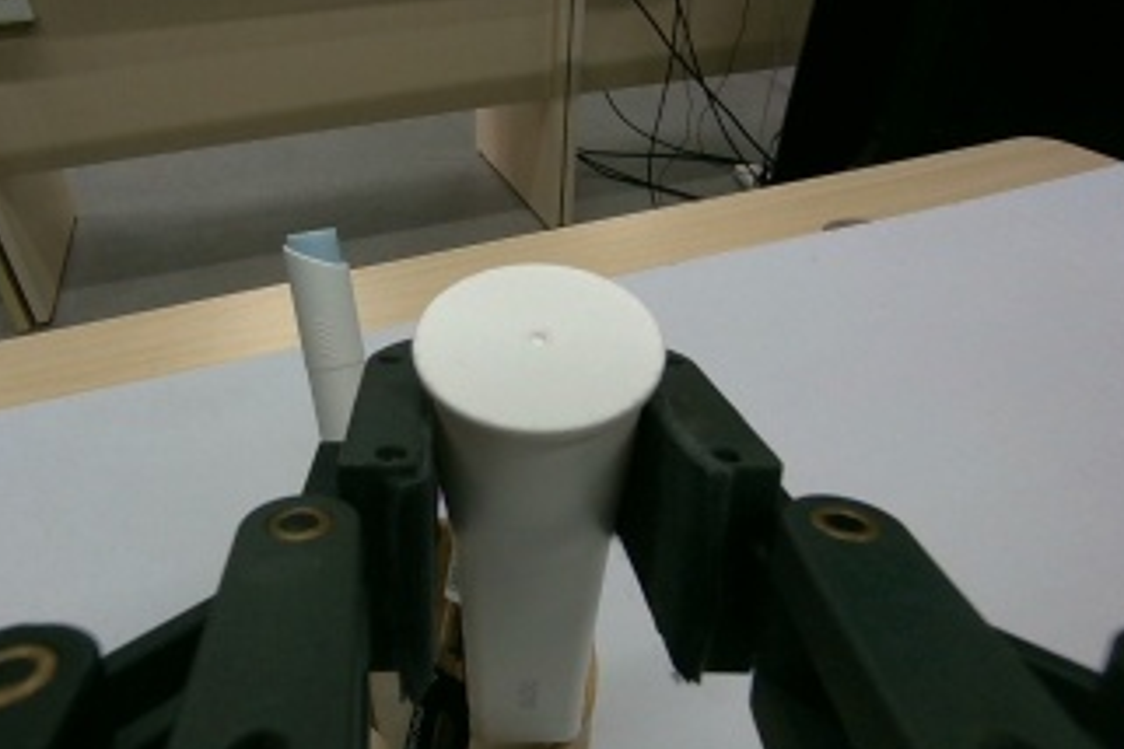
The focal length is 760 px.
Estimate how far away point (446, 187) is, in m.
2.13
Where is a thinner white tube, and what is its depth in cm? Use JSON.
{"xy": [323, 334], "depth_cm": 15.3}
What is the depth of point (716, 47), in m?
1.68
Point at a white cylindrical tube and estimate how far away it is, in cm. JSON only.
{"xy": [537, 456], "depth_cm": 8.1}
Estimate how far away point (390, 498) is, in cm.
7.3
